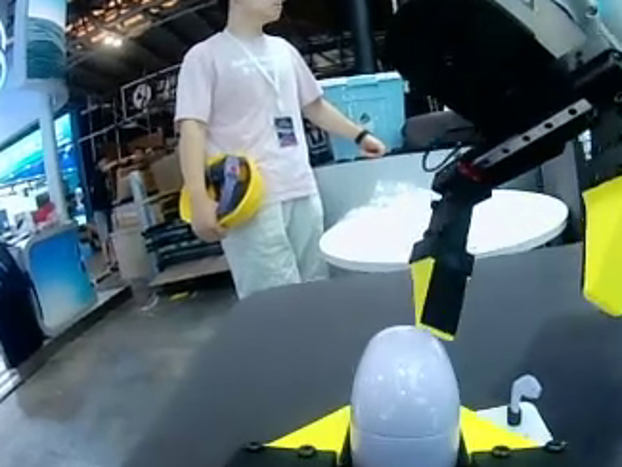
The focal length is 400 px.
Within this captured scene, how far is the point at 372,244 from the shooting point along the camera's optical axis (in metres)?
0.91

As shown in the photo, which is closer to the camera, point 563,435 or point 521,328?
point 563,435

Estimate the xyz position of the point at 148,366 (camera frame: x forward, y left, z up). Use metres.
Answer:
(2.001, 0.921, -0.692)

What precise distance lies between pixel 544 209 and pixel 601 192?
93.1 cm

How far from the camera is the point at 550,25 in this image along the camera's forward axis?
0.515 ft

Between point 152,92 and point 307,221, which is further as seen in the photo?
point 152,92

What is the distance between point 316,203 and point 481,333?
90.7 centimetres

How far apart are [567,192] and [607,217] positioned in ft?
3.18

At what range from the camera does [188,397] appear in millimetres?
378

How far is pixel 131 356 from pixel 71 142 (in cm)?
508.2

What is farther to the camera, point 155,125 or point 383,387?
point 155,125

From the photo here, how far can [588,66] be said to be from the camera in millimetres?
121

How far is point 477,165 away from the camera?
0.20 m

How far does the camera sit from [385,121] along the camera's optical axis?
145.9cm

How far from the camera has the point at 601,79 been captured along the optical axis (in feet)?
0.38

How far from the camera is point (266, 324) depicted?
0.52 metres

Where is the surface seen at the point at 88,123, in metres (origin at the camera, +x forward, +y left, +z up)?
(5.830, 3.788, 1.819)

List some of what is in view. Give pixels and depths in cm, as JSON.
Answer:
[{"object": "case", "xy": [404, 431], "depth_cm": 7.4}]
